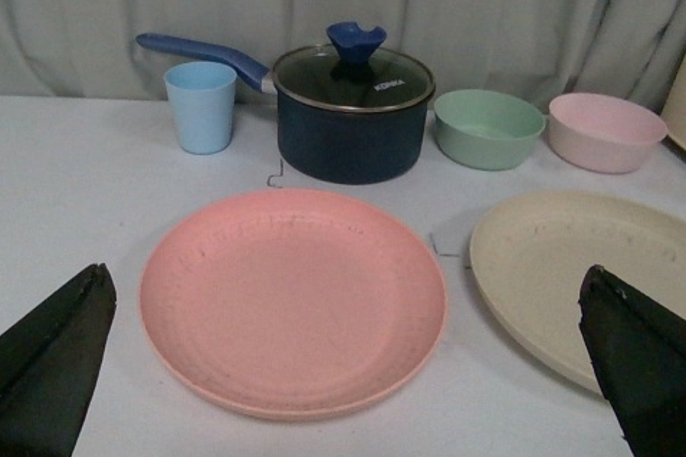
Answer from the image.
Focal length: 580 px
[request] For a 0.16 metres opening, is the pink plate at pixel (294, 302) narrow enough?
[reply] No.
